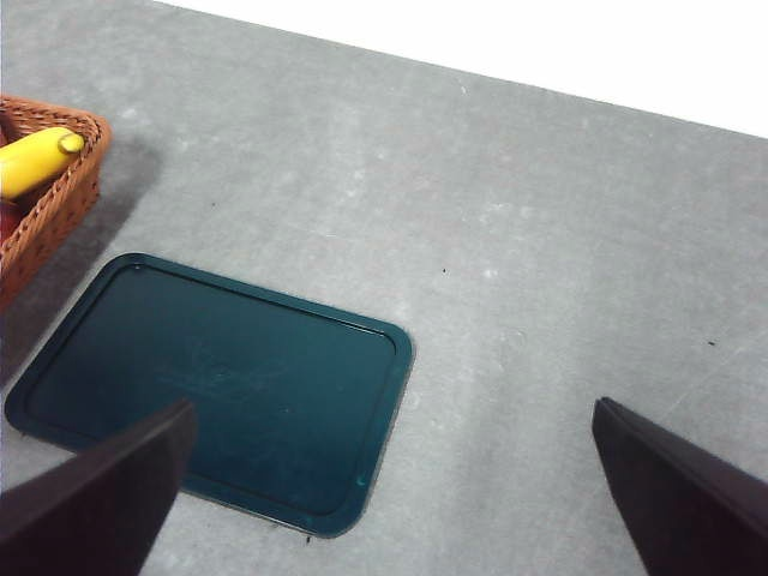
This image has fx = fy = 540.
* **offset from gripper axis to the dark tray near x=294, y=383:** Left 7.5 cm, down 14.4 cm
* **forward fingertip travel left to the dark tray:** 25.0 cm
